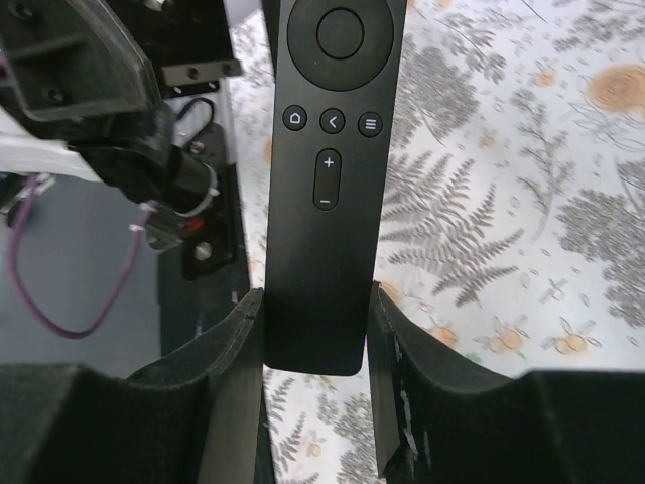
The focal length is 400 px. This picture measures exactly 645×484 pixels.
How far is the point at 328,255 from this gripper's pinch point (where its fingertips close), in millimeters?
21

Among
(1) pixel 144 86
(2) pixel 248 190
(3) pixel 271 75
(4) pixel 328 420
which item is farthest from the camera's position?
(3) pixel 271 75

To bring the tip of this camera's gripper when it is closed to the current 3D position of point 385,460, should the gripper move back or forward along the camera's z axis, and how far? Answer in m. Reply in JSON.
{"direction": "back", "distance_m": 0.054}

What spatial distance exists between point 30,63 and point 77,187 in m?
0.557

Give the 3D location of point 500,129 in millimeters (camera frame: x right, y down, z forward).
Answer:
(141, -93, 314)

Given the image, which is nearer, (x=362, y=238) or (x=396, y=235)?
(x=362, y=238)

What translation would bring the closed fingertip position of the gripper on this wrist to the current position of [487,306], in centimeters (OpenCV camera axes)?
(11.5, 2.2, 12.3)

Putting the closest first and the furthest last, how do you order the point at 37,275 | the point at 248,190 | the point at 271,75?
the point at 248,190
the point at 271,75
the point at 37,275

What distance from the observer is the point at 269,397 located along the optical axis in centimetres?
32.8

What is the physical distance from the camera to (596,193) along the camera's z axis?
264mm

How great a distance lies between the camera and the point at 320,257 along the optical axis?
13.6 centimetres

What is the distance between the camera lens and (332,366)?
0.478 feet

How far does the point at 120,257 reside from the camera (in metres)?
0.504

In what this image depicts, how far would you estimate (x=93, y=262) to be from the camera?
53.0 cm

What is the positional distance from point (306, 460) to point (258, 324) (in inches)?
8.97

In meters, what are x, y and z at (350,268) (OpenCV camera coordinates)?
(0.009, 0.008, 0.137)

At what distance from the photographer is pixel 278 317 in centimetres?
14.1

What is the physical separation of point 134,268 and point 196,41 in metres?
0.345

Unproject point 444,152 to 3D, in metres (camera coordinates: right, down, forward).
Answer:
(0.102, -0.078, 0.330)

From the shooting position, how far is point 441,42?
374 millimetres

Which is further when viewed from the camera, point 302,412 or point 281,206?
point 302,412

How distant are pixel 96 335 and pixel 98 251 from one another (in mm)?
122

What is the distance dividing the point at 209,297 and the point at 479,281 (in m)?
0.259

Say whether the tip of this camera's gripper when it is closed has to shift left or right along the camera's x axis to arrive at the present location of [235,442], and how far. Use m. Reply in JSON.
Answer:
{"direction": "left", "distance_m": 0.017}

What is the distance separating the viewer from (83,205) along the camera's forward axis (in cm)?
60.0

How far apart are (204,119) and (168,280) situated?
205 mm
